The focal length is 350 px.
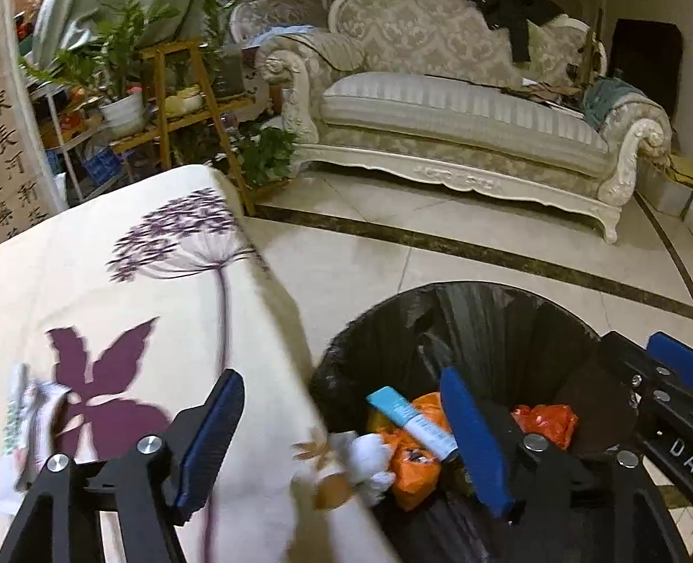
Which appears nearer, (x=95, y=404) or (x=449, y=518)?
(x=95, y=404)

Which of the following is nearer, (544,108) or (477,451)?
(477,451)

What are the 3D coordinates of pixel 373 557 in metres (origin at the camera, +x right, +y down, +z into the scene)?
(0.011, 0.103, 0.099)

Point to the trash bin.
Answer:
(507, 314)

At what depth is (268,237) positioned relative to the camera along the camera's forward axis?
1.29 metres

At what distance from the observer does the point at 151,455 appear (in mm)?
63

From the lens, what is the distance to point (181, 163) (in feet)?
3.81

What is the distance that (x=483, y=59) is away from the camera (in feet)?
4.83

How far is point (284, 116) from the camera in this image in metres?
1.46

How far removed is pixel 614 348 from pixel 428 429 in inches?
5.94

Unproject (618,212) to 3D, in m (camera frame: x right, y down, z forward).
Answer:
(1.239, -0.319, 1.198)

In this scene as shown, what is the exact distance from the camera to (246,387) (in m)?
0.15

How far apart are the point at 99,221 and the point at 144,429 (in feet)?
0.80

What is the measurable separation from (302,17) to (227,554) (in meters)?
3.91

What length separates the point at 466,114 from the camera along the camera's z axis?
3.884 feet

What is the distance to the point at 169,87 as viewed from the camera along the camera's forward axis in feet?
3.12

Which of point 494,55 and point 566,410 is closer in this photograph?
point 566,410

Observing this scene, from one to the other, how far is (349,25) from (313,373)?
2.07 m
